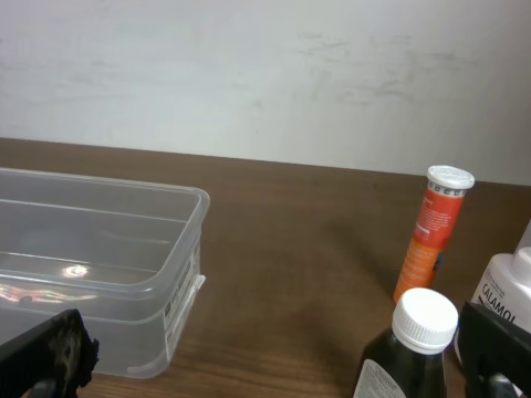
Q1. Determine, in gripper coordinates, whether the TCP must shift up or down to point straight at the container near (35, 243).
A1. Down.

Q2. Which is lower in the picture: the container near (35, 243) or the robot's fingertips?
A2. The robot's fingertips.

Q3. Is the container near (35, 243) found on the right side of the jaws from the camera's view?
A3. No.

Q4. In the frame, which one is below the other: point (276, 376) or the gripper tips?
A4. Point (276, 376).

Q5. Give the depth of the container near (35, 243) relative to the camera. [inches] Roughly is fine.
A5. 14 in.

